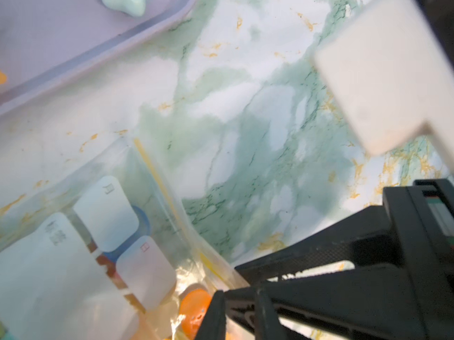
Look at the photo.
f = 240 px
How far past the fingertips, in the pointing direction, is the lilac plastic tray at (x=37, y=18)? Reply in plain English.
Along the gripper's pointing direction, the lilac plastic tray at (x=37, y=18) lies ahead of the fingertips by 5.4 centimeters.
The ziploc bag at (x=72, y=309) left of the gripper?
Yes
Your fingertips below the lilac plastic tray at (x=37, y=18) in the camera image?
Yes.
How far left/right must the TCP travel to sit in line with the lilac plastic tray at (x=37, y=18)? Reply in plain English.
The lateral shift required before the jaws line up with the lilac plastic tray at (x=37, y=18) is 8.4 centimeters to the left.
